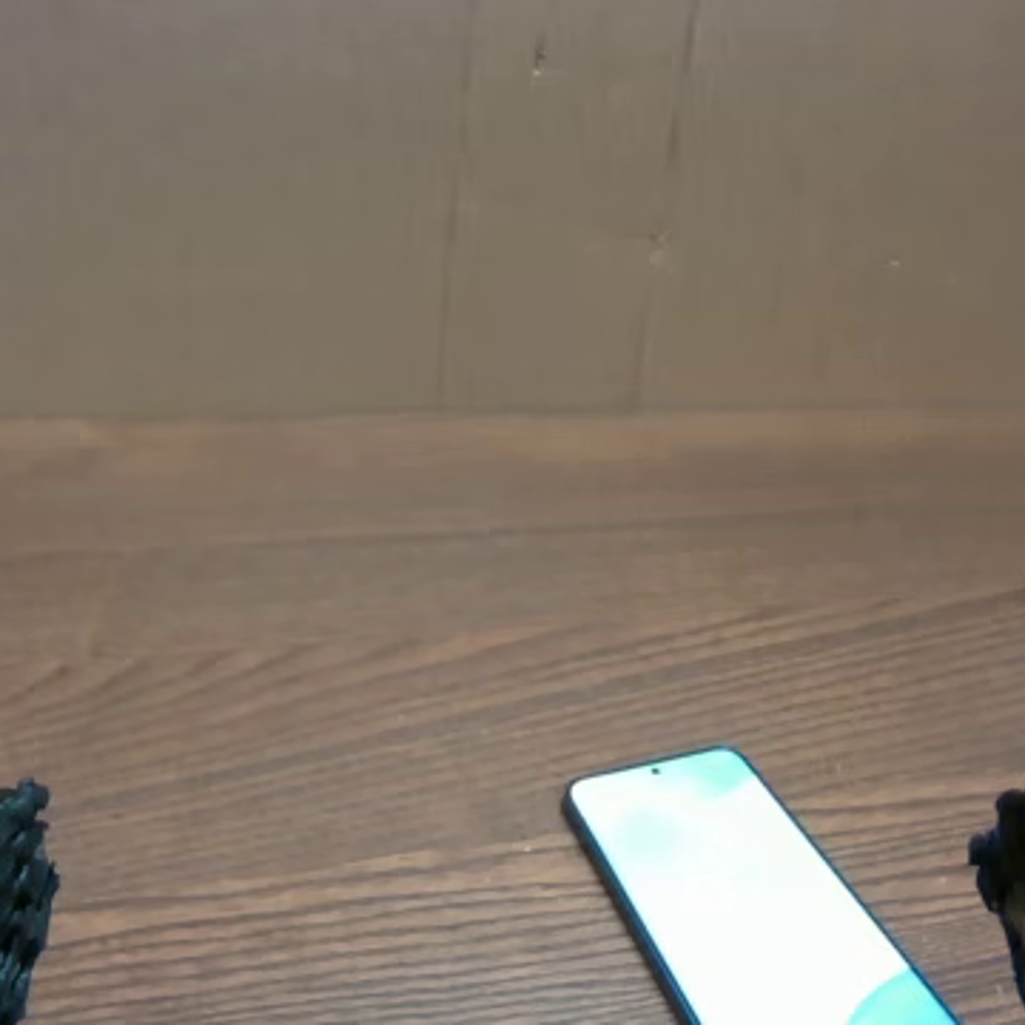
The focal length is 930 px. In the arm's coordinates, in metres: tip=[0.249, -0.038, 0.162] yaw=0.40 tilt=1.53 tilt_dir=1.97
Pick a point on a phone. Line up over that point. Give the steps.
Phone: pixel (764, 941)
Going straight down, the gripper lands: below the image
Offset right in the image ≈ 0.105 m
Offset up in the image ≈ 0.125 m
Image right, in the arm's axes = (cos(yaw), sin(yaw)) = (cos(0.40), sin(0.40)) = (0.921, 0.389)
Image up, in the arm's axes = (-sin(yaw), cos(yaw)) = (-0.389, 0.921)
Move = offset right * image right + offset up * image up = 0.105 * (0.921, 0.389) + 0.125 * (-0.389, 0.921) = (0.048, 0.156) m
Target = tip + move = (0.249, -0.038) + (0.048, 0.156) = (0.297, 0.118) m
Distance to move = sqrt(0.048^2 + 0.156^2) = 0.163 m
Lined up before moving (within 0.02 m)? 0.163 >= 0.02, so no
